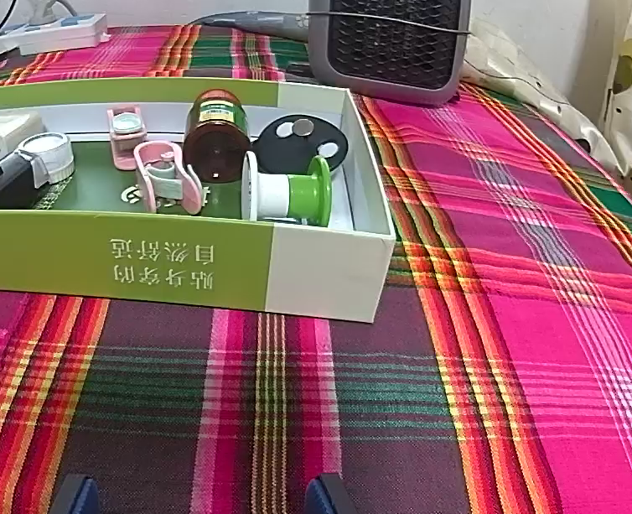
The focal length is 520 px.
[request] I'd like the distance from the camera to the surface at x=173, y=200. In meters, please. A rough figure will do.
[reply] around 0.22 m
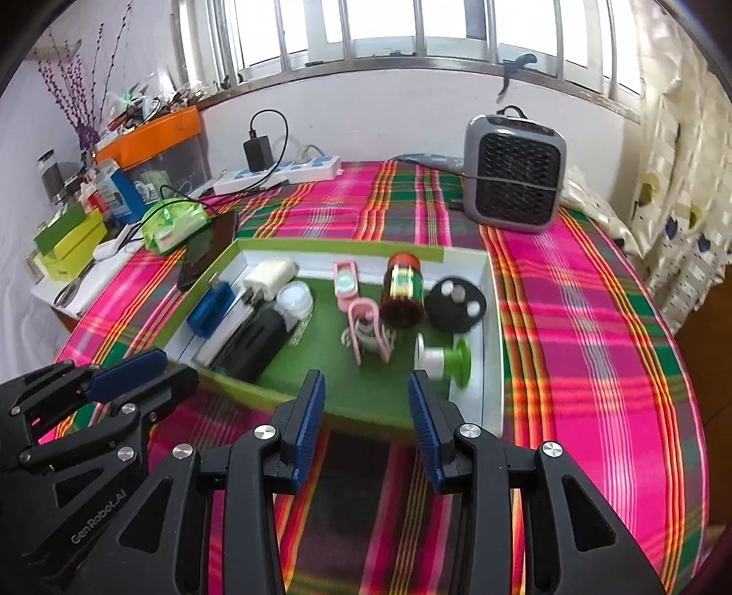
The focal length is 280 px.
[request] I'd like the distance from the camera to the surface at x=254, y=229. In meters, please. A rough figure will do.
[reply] around 0.34 m
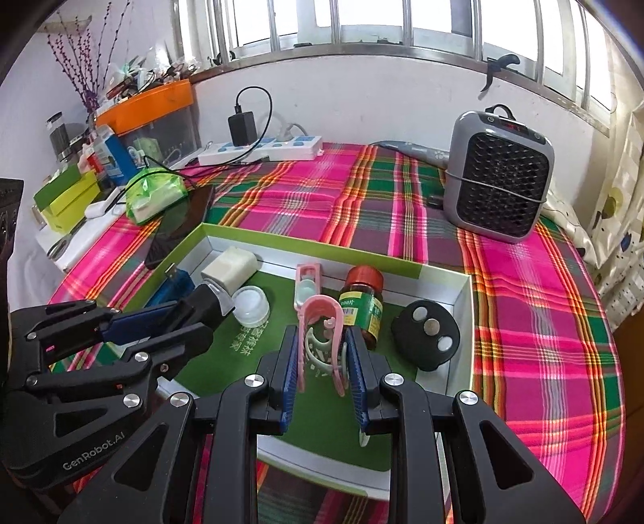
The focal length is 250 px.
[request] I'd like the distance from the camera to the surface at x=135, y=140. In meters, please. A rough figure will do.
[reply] around 0.42 m
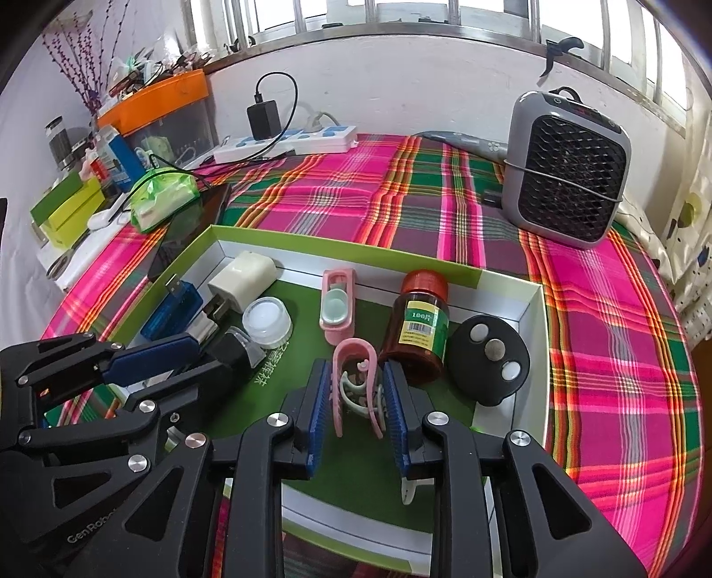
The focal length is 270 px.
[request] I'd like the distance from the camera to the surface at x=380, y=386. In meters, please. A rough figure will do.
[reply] around 0.12 m
